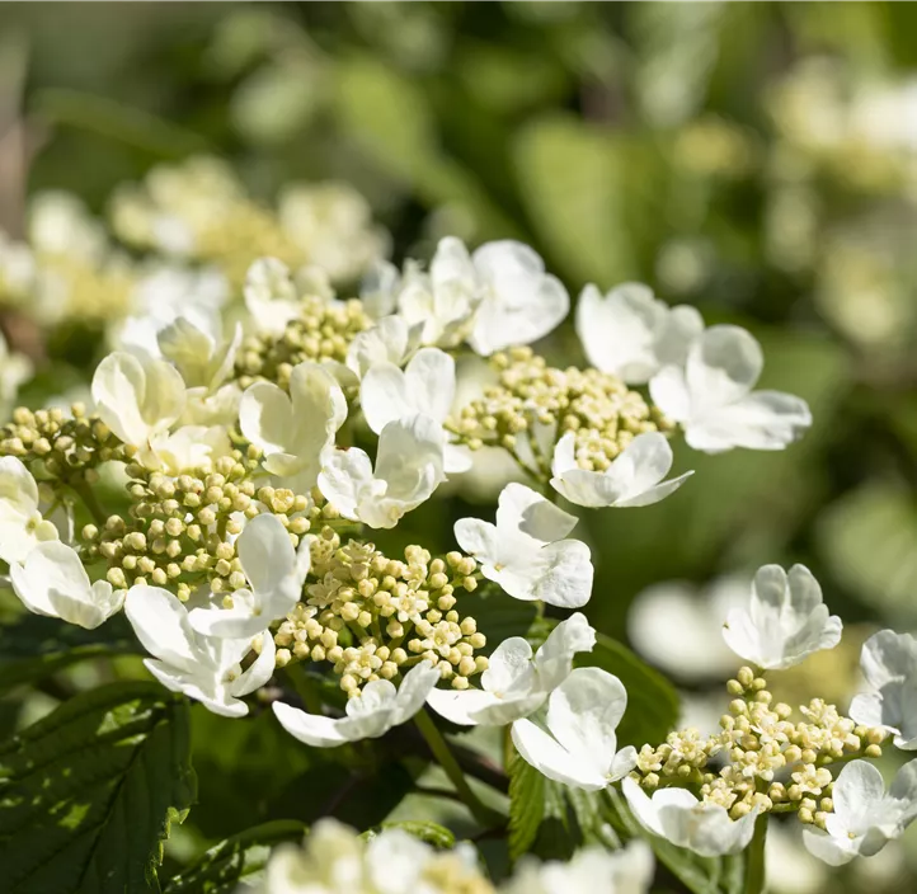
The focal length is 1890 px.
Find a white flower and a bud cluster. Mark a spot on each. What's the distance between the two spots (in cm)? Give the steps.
White flower: pixel (517, 677), depth ~ 33.7 cm
Bud cluster: pixel (384, 615), depth ~ 33.6 cm
Difference in the image plane ~ 2.6 cm
Depth difference = 33.7 - 33.6 = 0.1 cm
Straight-line distance = sqrt(difference in the image plane**2 + depth difference**2) = sqrt(2.6**2 + 0.1**2) = 2.6 cm
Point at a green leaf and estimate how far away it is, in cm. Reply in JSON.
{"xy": [234, 859], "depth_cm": 35.9}
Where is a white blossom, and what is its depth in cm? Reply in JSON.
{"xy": [728, 396], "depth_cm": 40.7}
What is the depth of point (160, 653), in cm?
32.6
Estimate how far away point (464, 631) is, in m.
0.340
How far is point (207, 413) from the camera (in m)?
0.370
